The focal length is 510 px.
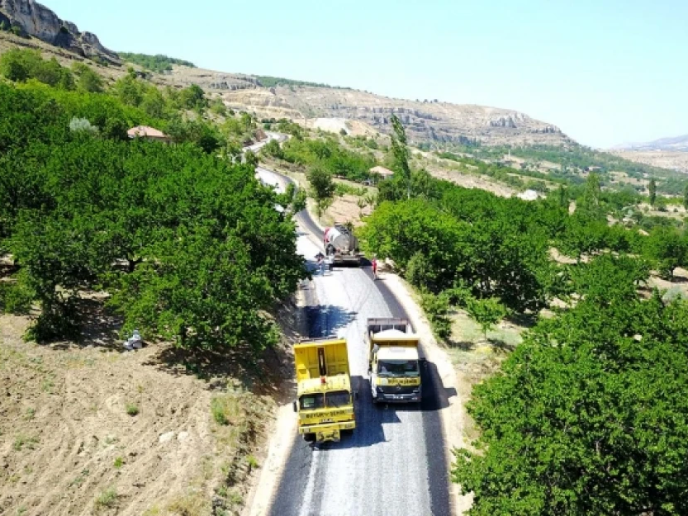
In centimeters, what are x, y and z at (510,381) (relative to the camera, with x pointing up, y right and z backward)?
(-474, 639, -1929)

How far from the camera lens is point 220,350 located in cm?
3010

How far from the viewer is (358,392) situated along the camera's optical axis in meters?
27.8

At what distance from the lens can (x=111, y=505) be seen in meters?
18.5

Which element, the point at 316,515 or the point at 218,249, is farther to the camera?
the point at 218,249

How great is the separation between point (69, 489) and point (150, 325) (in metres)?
9.38

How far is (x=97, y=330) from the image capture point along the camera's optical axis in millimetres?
30314

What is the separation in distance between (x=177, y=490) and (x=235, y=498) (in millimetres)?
2231

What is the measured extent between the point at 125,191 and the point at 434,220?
82.9 feet

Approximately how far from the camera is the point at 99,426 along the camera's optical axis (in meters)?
22.5

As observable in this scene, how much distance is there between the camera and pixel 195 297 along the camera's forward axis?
87.7 ft

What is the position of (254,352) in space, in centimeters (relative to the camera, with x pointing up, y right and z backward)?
(-523, -492, -2888)

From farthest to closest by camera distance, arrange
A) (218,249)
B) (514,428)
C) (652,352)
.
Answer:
(218,249), (652,352), (514,428)

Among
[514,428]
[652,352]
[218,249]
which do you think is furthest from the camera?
[218,249]

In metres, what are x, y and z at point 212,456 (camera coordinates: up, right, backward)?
(-8.23, -5.42, -21.67)

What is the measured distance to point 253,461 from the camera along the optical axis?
22.4 m

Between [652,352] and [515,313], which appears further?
[515,313]

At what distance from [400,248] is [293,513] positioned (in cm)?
2897

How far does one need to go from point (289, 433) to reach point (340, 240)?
2708cm

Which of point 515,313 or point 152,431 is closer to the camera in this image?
point 152,431

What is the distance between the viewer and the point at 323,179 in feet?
233

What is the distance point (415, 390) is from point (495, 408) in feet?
24.0

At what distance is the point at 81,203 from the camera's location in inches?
1422
